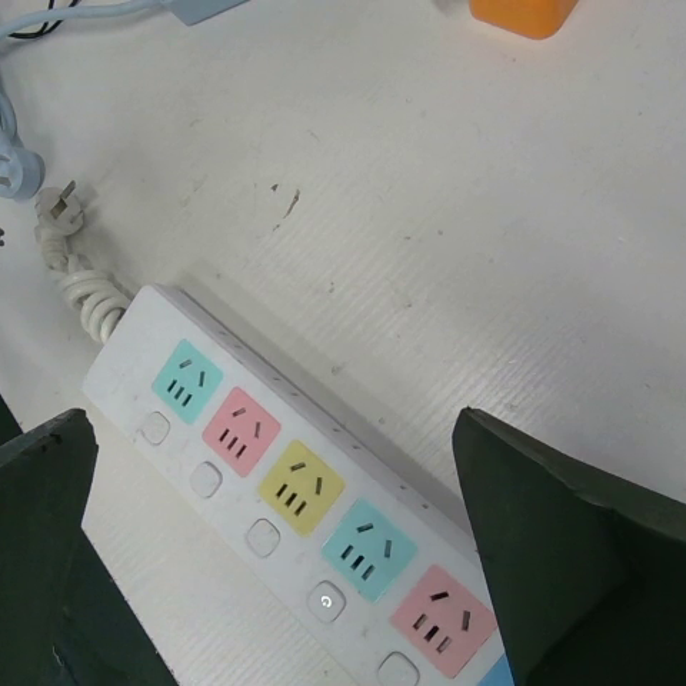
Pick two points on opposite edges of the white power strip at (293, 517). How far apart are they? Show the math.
True span ≈ 7.9 cm
Endpoints: (246, 563), (365, 449)
Span in the image = √((365 - 246)² + (563 - 449)²) = 165 px
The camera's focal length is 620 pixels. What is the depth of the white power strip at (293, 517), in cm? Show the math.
Distance = focal length × true span / span in the image = 620 × 7.9 / 165 = 29.7 cm
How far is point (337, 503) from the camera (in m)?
0.280
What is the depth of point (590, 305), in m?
0.268
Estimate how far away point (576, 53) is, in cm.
28.4
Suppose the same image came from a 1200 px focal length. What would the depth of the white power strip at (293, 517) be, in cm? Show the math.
Distance = focal length × true span / span in the image = 1200 × 7.9 / 165 = 57.5 cm
